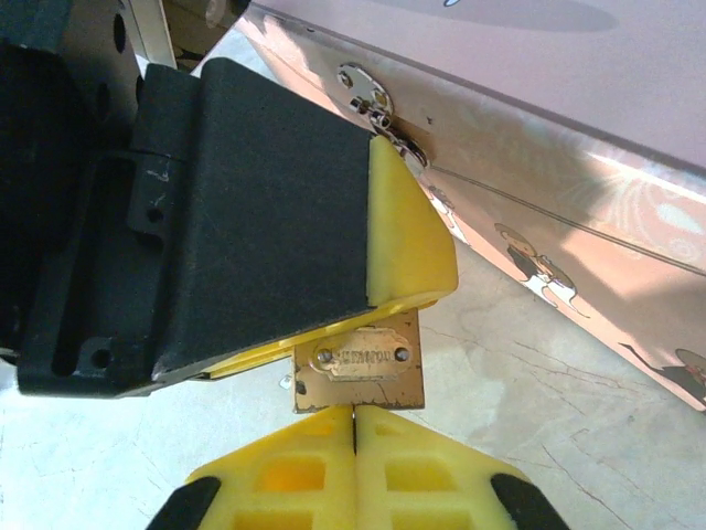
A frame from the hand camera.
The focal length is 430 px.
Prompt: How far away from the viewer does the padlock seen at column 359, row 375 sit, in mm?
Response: about 91 millimetres

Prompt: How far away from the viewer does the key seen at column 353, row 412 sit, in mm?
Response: about 86 millimetres

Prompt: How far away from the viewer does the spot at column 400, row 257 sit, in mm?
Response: about 82 millimetres

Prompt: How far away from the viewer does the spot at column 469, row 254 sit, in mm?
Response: about 163 millimetres

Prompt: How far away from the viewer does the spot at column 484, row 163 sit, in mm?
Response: about 92 millimetres

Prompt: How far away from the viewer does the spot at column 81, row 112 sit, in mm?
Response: about 67 millimetres

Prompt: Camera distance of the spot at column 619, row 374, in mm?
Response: about 121 millimetres

